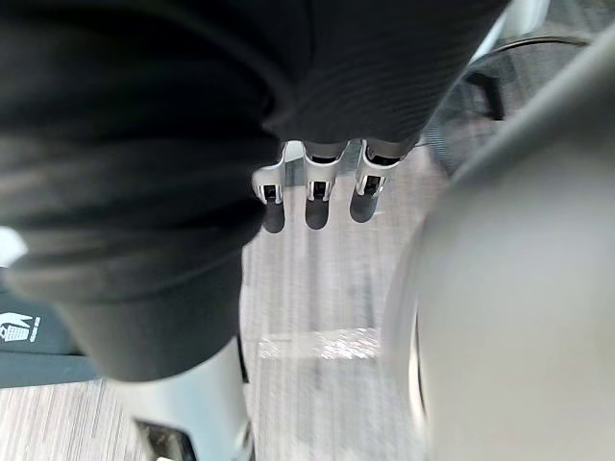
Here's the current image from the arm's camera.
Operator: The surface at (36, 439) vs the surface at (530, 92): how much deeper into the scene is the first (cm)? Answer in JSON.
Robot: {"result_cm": 57.3}
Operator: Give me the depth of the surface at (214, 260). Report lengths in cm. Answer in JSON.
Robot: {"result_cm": 5.6}
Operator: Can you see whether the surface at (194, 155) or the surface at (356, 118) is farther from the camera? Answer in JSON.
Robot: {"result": "surface at (356, 118)"}
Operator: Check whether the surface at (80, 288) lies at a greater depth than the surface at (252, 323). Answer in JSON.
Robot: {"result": false}
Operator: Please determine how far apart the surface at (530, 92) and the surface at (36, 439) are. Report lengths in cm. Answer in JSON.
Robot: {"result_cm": 194.9}
